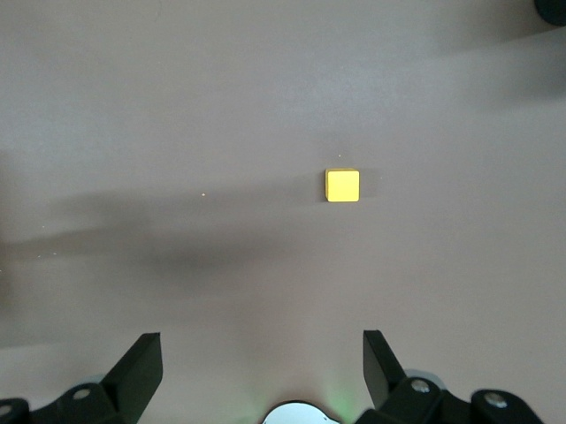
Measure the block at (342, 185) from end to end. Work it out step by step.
Actual size ~ 5.4 cm
Edges: (325, 185), (359, 185)
Apparent size = 359 - 325 = 34 px
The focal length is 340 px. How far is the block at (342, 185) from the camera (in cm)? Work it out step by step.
Depth = focal length * actual size / apparent size = 340 * 5.4 / 34 = 54.0 cm
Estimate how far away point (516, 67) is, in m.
0.537
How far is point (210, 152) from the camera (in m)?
0.588
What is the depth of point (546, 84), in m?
0.541
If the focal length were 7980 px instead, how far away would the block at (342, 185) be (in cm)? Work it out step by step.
Depth = focal length * actual size / apparent size = 7980 * 5.4 / 34 = 1267.4 cm
